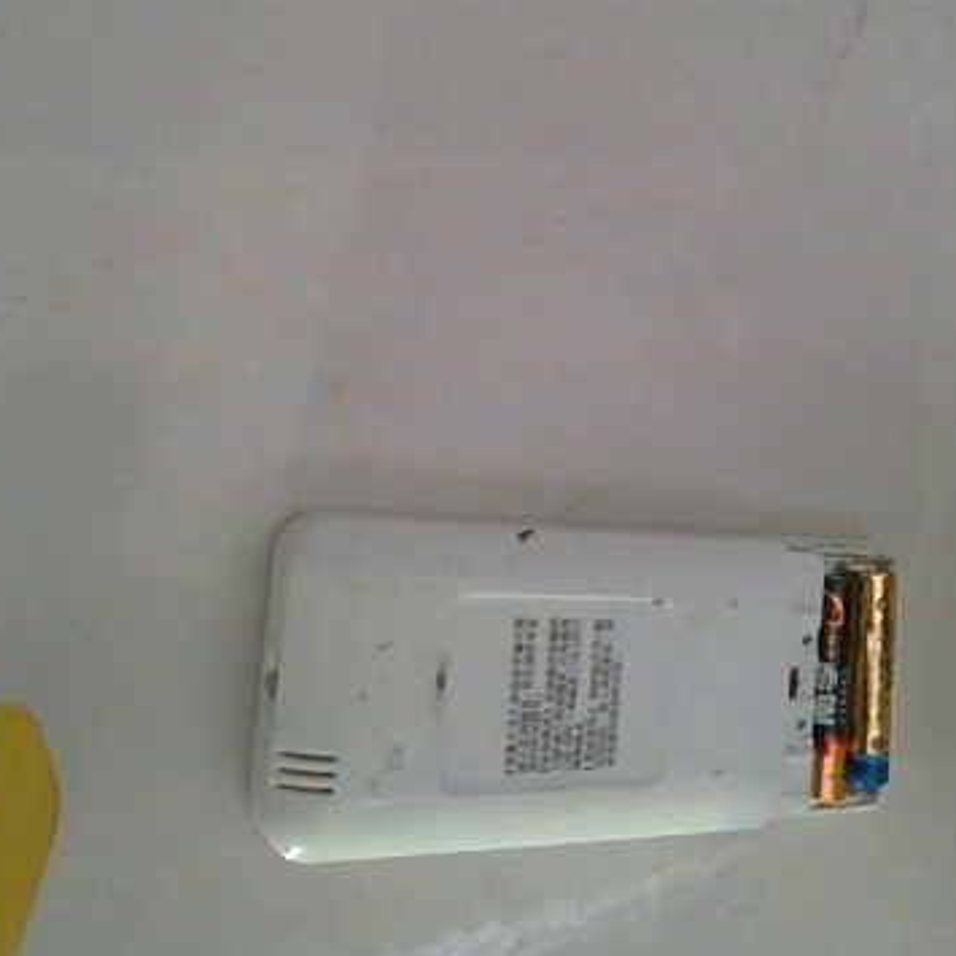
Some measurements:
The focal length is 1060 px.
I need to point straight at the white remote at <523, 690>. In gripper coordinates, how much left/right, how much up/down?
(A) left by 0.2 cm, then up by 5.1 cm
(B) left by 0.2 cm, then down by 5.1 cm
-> B
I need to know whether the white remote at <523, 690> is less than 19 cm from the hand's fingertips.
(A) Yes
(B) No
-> A
